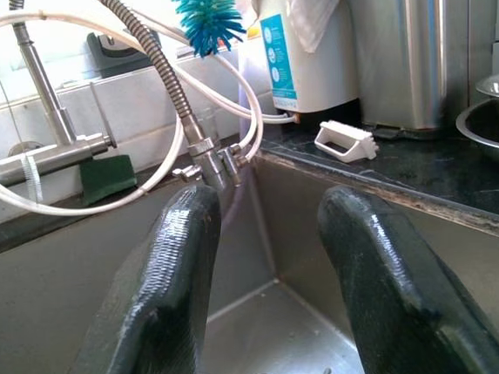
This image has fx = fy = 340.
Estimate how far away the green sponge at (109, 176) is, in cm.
39.8
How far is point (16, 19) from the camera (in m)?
0.33
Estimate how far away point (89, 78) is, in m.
0.45
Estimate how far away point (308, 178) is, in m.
0.36
